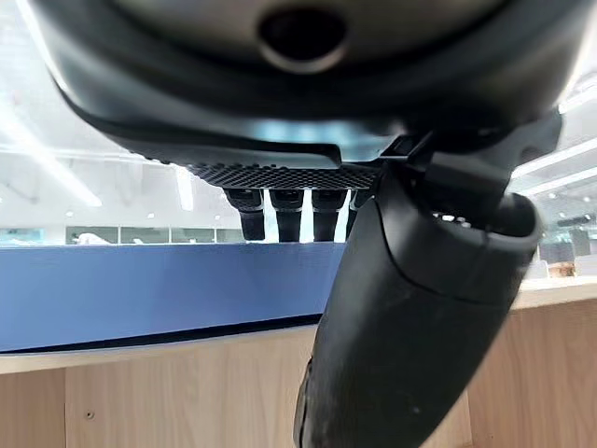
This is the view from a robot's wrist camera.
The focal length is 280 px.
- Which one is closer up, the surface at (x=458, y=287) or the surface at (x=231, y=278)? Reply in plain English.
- Between the surface at (x=231, y=278) and the surface at (x=458, y=287), the nearer to the camera turns out to be the surface at (x=458, y=287).
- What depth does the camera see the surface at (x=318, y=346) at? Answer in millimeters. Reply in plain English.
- As far as I can tell, the surface at (x=318, y=346) is 76 mm from the camera.
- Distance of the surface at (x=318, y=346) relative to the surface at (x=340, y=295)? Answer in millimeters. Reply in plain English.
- Between the surface at (x=340, y=295) and the surface at (x=318, y=346), the distance is 19 mm.
